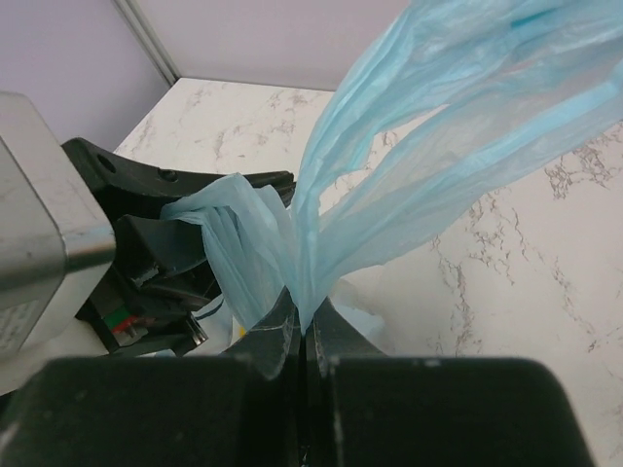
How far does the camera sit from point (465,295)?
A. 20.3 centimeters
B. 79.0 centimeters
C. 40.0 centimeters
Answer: C
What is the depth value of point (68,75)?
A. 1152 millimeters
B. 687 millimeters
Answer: B
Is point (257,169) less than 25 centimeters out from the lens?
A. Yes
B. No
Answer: B
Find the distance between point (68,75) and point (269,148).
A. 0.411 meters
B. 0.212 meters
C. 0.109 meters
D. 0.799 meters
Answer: A
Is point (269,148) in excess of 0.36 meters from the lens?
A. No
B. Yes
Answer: B
